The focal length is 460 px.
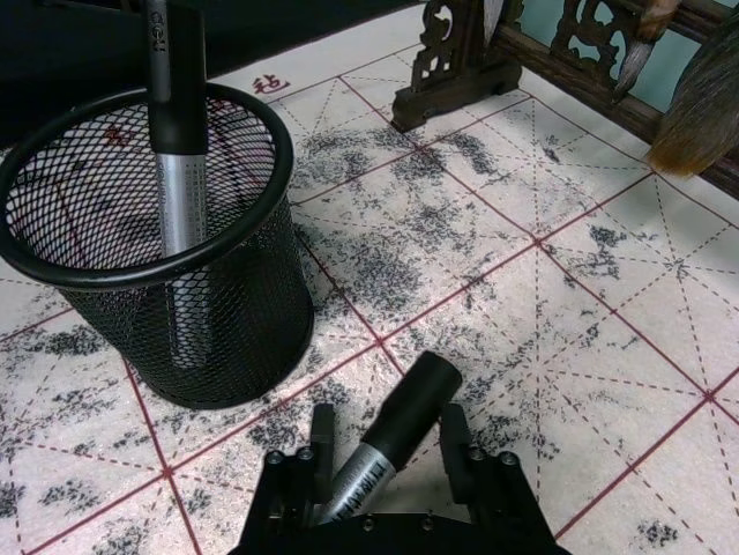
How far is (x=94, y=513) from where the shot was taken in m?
0.17

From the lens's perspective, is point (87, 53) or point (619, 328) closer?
point (619, 328)

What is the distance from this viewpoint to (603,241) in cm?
24.2

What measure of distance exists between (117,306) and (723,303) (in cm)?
26.0

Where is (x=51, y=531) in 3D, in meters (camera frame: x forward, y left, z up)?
(0.165, 0.115, -0.092)

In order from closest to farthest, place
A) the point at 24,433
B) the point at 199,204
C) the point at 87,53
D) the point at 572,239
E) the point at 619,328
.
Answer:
the point at 199,204 < the point at 24,433 < the point at 619,328 < the point at 572,239 < the point at 87,53

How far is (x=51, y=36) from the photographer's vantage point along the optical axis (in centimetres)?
36.7

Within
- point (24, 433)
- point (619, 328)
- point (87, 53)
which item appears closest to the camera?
point (24, 433)

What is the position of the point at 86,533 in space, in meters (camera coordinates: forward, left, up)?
(0.164, 0.102, -0.093)

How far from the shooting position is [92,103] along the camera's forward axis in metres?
0.16

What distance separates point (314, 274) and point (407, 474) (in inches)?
4.14

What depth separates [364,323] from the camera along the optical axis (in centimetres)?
21.5

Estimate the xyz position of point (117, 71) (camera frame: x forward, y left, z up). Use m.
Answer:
(0.342, 0.189, 0.157)

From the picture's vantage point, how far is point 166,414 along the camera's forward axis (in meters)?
0.19

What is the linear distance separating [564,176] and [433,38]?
11.2 centimetres

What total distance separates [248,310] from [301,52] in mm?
282

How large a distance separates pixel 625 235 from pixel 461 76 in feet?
0.46

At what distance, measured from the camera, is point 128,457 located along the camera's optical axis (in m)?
0.18

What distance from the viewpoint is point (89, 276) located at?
11.1cm

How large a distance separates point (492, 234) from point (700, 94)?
0.355 feet

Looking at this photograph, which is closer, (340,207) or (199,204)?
(199,204)

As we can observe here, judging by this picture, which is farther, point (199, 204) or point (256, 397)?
point (256, 397)

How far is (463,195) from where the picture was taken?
0.866 ft
